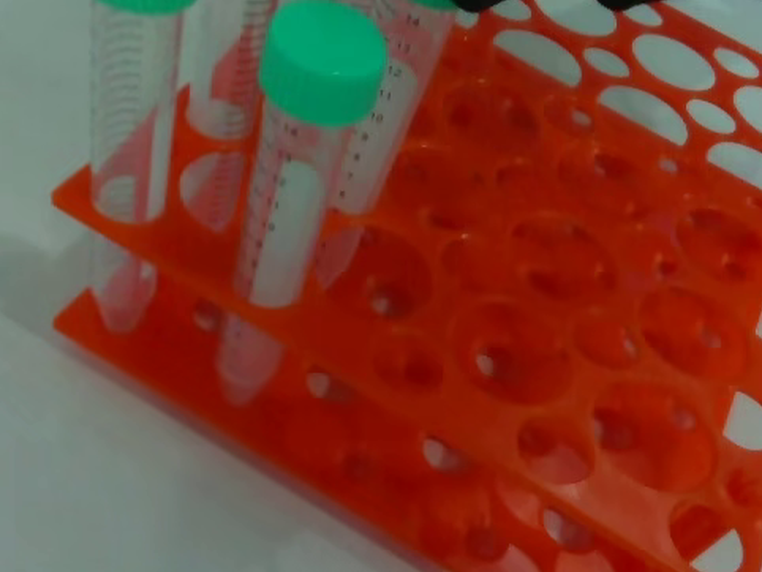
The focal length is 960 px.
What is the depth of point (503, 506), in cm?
23.1
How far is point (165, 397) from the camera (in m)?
0.233
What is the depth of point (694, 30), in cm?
32.6
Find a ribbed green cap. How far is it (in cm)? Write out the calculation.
Pixel: (323, 54)
Endpoints: (266, 45), (381, 78)
Span in the image = √((381 - 266)² + (78 - 45)²) = 120 px
Real span ≈ 1.8 cm
Depth = focal length · real span / span in the image = 960 · 1.8 / 120 = 14.4 cm
